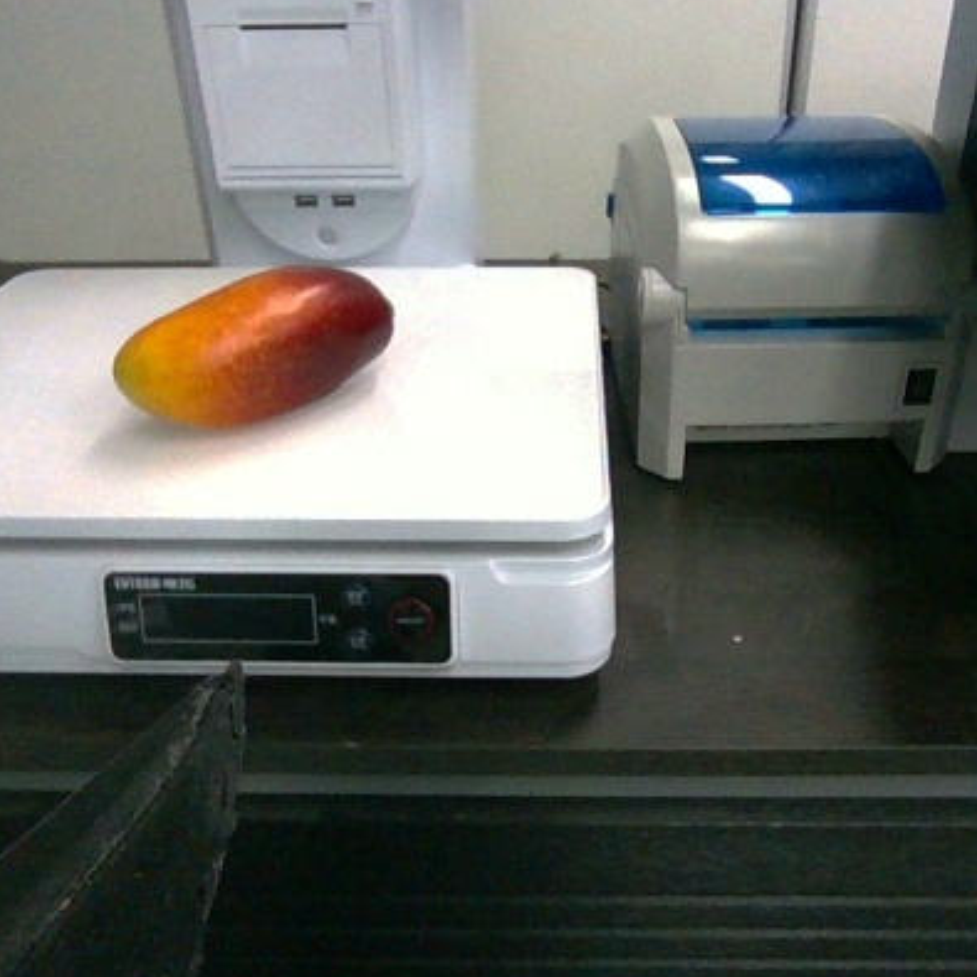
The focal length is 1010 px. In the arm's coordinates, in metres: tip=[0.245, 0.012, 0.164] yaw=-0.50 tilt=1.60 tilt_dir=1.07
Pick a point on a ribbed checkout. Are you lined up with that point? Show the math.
Ribbed checkout: pixel (654, 901)
Spot straight below the gripper: below the image
Error right in the image ~ 0.033 m
Error up in the image ~ 0.205 m
Image right, in the arm's axes = (cos(yaw), sin(yaw)) = (cos(-0.50), sin(-0.50)) = (0.878, -0.479)
Image up, in the arm's axes = (-sin(yaw), cos(yaw)) = (0.479, 0.878)
Move = error right * image right + error up * image up = 0.033 * (0.878, -0.479) + 0.205 * (0.479, 0.878) = (0.127, 0.164) m
New position = tip + move = (0.245, 0.012) + (0.127, 0.164) = (0.372, 0.176) m
Length of the move = sqrt(0.127**2 + 0.164**2) = 0.207 m
Lined up (within 0.02 m)? 0.207 >= 0.02, so no
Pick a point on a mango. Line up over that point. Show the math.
Mango: pixel (253, 342)
Spot straight below the gripper: below the image
Error right in the image ~ -0.132 m
Error up in the image ~ 0.300 m
Image right, in the arm's axes = (cos(yaw), sin(yaw)) = (cos(-0.50), sin(-0.50)) = (0.878, -0.479)
Image up, in the arm's axes = (-sin(yaw), cos(yaw)) = (0.479, 0.878)
Move = error right * image right + error up * image up = -0.132 * (0.878, -0.479) + 0.300 * (0.479, 0.878) = (0.028, 0.327) m
New position = tip + move = (0.245, 0.012) + (0.028, 0.327) = (0.273, 0.339) m
Length of the move = sqrt(0.028**2 + 0.327**2) = 0.328 m
Lined up to begin with (within 0.02 m)? 0.328 >= 0.02, so no
